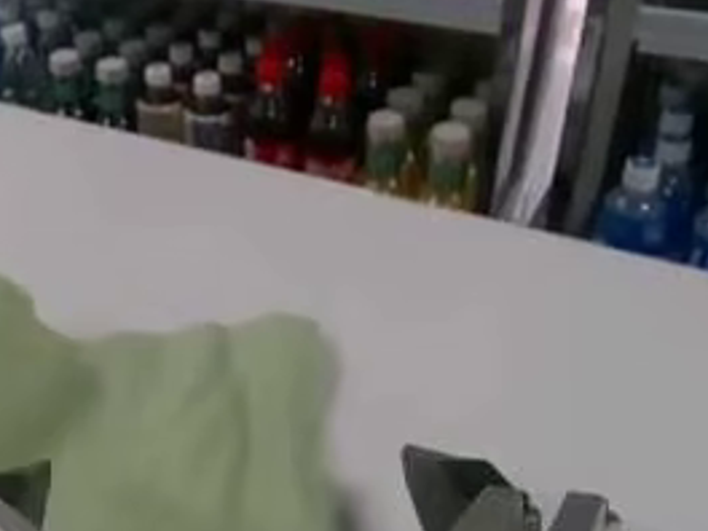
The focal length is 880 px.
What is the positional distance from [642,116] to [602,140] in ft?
0.604

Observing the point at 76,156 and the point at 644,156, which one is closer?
the point at 76,156

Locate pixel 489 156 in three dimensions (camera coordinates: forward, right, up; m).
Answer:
(0.847, 0.121, 0.100)

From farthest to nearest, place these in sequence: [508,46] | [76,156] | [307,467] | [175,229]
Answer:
[508,46], [76,156], [175,229], [307,467]

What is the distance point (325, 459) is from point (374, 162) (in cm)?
73.2

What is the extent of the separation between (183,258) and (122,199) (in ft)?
0.174

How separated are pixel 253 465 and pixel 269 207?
14.0 cm

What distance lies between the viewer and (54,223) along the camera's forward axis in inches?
13.29

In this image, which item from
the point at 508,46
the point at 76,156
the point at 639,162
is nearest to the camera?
the point at 76,156

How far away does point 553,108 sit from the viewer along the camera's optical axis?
30.11 inches

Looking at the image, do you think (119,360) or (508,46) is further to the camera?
(508,46)

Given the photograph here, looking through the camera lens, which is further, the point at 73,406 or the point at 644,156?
the point at 644,156

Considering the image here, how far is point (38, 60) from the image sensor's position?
109.9cm

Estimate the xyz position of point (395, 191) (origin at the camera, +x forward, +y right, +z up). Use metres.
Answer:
(0.970, 0.040, 0.079)

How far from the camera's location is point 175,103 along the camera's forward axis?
103.6 centimetres

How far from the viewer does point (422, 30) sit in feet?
3.486

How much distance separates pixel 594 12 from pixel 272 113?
0.375 meters

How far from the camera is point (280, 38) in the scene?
3.364ft

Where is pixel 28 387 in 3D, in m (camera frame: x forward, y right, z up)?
(0.246, -0.096, -0.036)

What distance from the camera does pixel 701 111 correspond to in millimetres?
986

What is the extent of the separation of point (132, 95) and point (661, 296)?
871 millimetres

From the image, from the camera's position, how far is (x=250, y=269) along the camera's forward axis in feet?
1.043

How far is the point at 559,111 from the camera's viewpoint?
769 mm
